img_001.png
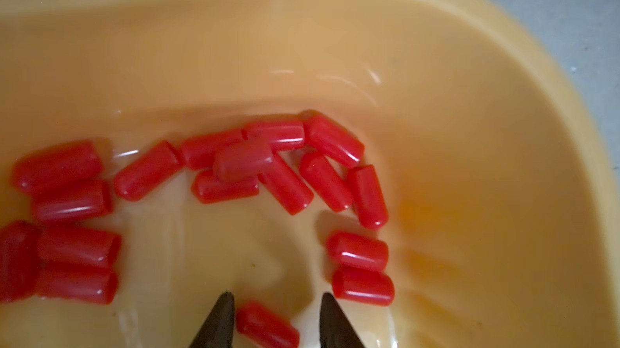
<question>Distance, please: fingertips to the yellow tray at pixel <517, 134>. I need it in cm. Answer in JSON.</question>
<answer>{"result_cm": 8.4}</answer>
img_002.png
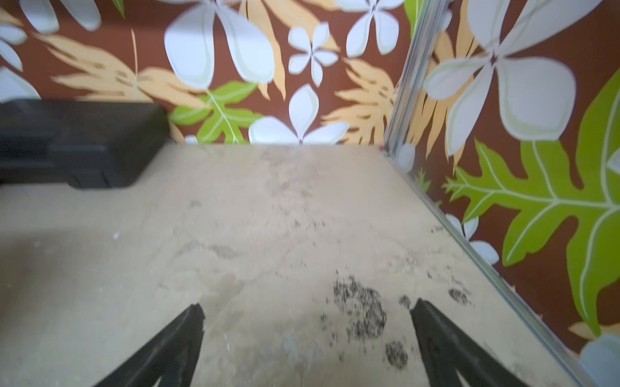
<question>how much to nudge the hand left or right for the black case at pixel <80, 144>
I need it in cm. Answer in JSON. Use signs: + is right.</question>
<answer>{"right_cm": -28.1}</answer>
